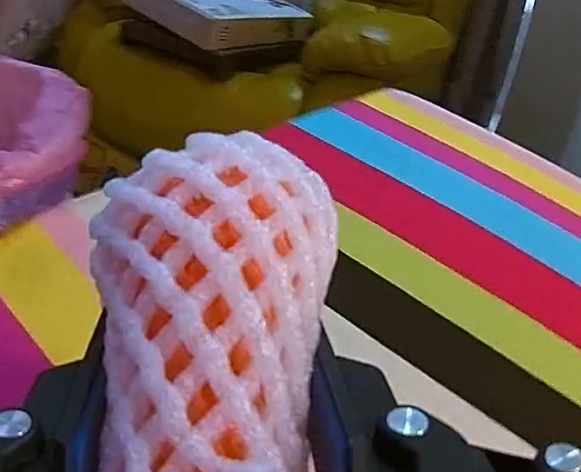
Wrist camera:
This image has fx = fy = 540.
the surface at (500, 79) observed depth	161.7 cm.
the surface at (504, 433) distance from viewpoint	23.4 cm.
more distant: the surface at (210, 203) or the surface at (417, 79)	The surface at (417, 79).
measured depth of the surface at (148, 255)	9.5 cm.
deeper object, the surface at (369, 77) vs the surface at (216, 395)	The surface at (369, 77).
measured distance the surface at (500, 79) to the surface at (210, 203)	174.8 cm.
